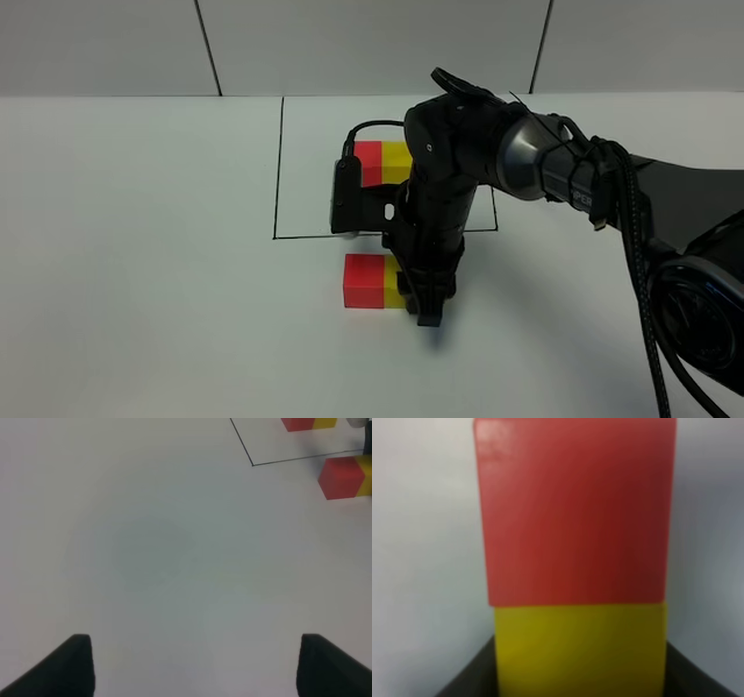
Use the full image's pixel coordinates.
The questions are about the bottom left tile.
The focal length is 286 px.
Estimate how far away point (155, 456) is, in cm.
50.5
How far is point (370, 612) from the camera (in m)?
0.328
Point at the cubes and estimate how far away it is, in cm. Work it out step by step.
Position in the image: (340, 476)
Opposite edges: (343, 457), (347, 497)
Size in pixels = √((347 - 343)² + (497 - 457)²) = 40 px
Real size ≈ 5.9 cm
Depth = focal length × real size / size in pixels = 286 × 5.9 / 40 = 42.2 cm
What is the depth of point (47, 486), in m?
0.466
